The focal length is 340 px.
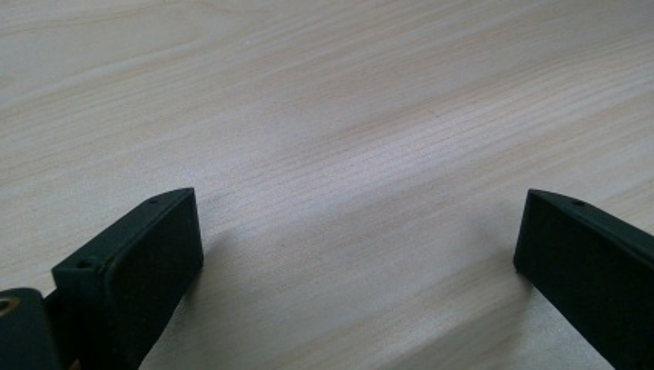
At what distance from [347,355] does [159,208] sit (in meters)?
0.059

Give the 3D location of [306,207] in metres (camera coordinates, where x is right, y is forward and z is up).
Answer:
(-0.006, 0.105, -0.007)

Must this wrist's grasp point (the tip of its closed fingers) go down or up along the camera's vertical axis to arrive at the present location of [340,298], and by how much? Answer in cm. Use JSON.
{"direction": "down", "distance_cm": 2.5}

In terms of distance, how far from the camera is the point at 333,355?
86mm

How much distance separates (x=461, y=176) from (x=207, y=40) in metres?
0.114

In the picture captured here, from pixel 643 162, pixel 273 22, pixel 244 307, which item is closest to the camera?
pixel 244 307

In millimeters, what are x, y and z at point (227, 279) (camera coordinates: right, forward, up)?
(-28, 95, -27)

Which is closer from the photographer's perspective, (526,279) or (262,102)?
(526,279)

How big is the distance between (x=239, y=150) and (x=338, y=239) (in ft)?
0.150

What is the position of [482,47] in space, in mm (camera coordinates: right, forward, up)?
(65, 137, 57)

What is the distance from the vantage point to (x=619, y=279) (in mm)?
61

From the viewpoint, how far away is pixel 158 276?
0.222ft

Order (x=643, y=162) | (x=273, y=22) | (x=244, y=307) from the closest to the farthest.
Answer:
1. (x=244, y=307)
2. (x=643, y=162)
3. (x=273, y=22)

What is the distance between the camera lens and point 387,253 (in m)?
0.098

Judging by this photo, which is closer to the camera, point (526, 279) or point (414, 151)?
point (526, 279)

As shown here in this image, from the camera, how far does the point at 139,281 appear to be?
0.062 meters

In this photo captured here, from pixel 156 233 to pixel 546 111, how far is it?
13.3cm

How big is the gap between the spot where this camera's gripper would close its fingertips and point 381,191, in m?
0.010

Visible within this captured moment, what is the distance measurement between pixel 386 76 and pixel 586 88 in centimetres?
7.7

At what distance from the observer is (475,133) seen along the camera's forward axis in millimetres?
118

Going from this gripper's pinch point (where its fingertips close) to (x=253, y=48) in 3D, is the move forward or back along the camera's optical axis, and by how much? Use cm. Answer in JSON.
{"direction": "forward", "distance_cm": 2.4}

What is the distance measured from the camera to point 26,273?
0.096 m

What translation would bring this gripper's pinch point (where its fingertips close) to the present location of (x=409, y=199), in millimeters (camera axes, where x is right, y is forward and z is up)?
(16, -6, 2)

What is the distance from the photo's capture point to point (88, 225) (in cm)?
10.2

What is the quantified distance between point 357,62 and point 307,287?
0.089 metres

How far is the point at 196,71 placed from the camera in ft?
0.428
